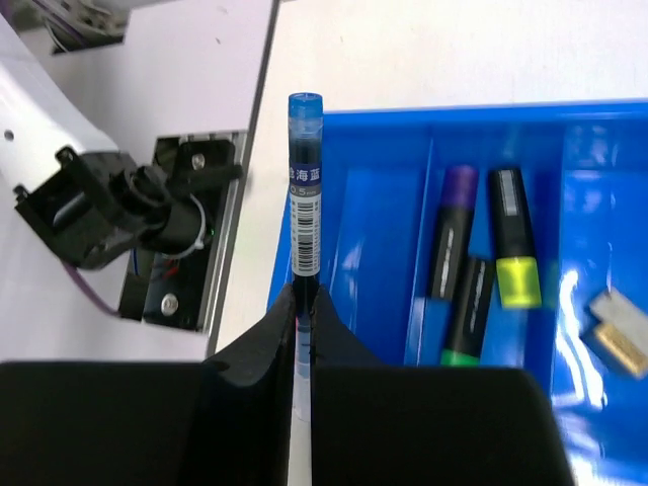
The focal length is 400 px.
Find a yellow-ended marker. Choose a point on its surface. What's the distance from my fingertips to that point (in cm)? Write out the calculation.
Where the fingertips would meet: at (307, 293), depth ≈ 14.9 cm
Yellow-ended marker: at (513, 253), depth ≈ 27.9 cm
Forward = object depth − fingertip depth = 27.9 − 14.9 = 13.0 cm
Right of the fingertips ≈ 14.0 cm
Down from the fingertips ≈ -1.3 cm
Total distance = √(forward² + right² + down²) = √(13.0² + 14.0² + (-1.3)²) = 19.1 cm
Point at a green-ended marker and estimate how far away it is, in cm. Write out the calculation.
Position in the image: (468, 314)
Edge pixels: (453, 309), (487, 316)
Apparent span = √((487 − 453)² + (316 − 309)²) = 35 px
Actual span ≈ 2.3 cm
Distance = focal length × actual span / apparent span = 400 × 2.3 / 35 = 26.3 cm
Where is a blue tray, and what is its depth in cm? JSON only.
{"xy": [365, 263], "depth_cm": 33.6}
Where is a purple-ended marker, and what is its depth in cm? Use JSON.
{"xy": [453, 233], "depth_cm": 29.7}
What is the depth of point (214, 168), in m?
0.36
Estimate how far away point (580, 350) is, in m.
0.27
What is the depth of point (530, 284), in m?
0.27
